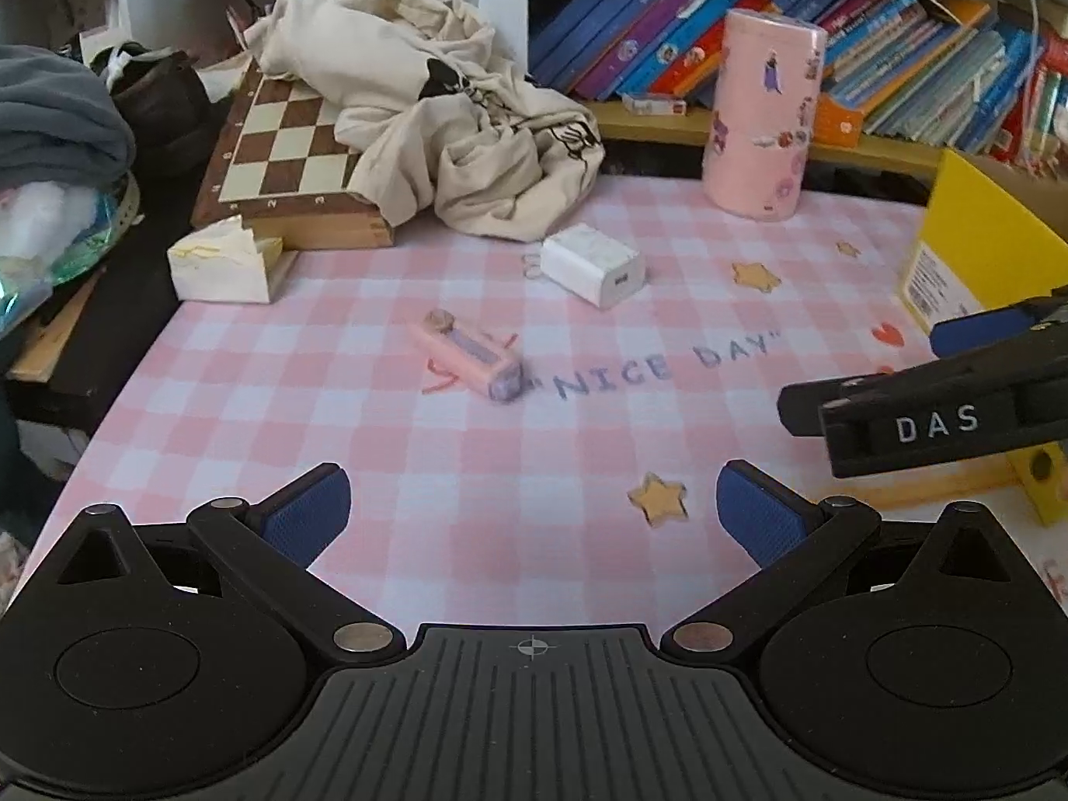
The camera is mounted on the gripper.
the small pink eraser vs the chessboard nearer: the small pink eraser
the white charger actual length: 66 mm
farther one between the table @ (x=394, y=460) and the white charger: the white charger
